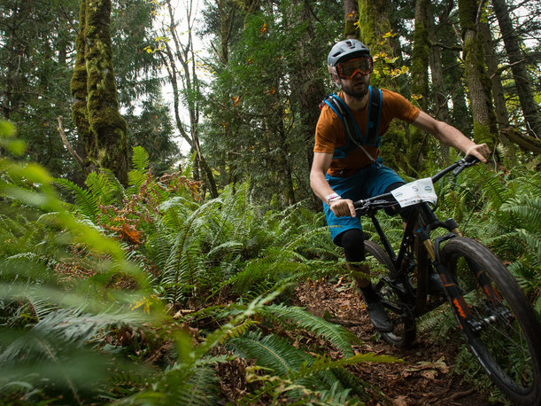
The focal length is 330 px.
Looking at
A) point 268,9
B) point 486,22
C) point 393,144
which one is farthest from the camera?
point 268,9

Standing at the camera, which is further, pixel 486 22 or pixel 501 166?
pixel 486 22

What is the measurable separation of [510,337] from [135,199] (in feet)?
10.2

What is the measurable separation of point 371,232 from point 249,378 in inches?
137

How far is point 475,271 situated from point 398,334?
1.19 meters

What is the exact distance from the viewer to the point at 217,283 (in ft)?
8.57

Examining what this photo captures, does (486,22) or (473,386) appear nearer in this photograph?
(473,386)

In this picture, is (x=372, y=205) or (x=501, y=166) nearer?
(x=372, y=205)

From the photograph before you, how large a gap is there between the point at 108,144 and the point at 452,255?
4828 mm

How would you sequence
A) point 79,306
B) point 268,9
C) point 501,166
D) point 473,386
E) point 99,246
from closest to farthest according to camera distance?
1. point 99,246
2. point 79,306
3. point 473,386
4. point 501,166
5. point 268,9

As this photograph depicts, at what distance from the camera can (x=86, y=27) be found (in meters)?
5.53

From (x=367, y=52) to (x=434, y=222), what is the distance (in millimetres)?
1445

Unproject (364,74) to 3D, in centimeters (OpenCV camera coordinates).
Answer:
(76, -104, 271)

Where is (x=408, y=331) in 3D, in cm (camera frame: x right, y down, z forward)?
(116, 107, 284)

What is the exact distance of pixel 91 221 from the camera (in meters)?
2.95

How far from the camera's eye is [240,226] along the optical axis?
11.8 feet

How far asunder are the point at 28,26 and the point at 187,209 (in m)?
11.7

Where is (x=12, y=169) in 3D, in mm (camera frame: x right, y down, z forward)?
(-770, -99, 971)

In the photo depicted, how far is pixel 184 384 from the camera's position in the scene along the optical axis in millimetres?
1127

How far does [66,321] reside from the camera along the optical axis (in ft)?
4.02

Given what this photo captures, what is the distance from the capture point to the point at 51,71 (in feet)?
35.0

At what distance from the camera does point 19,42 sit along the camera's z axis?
1018 centimetres

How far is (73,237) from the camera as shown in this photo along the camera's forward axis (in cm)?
200
